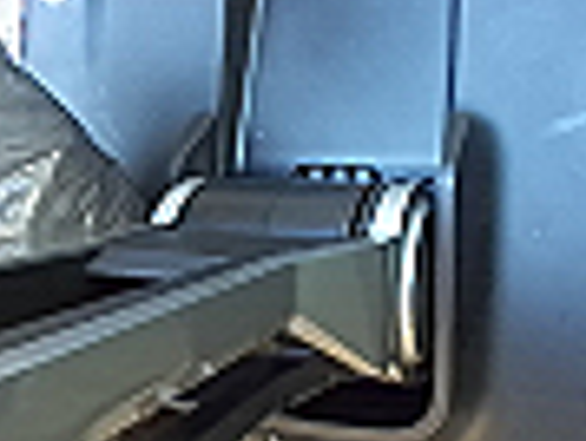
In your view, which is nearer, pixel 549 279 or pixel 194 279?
pixel 194 279

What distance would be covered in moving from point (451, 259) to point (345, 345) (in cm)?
10.7

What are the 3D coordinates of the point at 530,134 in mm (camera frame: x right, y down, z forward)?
(161, -58, 386)

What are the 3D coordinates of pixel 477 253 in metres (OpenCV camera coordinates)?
(0.127, 0.023, 0.397)

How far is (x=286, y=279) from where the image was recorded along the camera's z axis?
0.26 m

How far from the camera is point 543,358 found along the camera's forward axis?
37.8cm

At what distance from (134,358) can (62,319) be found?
0.02m

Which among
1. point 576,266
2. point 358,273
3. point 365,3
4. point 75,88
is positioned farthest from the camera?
point 75,88

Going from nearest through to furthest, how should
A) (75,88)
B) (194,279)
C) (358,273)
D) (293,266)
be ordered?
1. (194,279)
2. (293,266)
3. (358,273)
4. (75,88)

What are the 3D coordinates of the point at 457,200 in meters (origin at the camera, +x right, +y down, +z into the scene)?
(0.115, -0.014, 0.405)

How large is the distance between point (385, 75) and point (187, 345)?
309 mm

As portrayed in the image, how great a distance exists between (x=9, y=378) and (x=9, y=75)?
257 millimetres

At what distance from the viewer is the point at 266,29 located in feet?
1.67

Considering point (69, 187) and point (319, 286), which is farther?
point (69, 187)

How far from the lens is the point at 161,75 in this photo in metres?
0.54

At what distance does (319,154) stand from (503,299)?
0.19 metres

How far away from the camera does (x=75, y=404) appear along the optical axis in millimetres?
169

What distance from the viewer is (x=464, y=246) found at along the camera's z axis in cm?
40.1

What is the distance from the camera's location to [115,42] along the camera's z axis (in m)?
0.57

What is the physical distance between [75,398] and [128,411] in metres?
0.02

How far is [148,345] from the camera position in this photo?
188mm

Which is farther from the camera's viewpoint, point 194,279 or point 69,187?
point 69,187

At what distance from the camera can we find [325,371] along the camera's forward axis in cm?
31.5
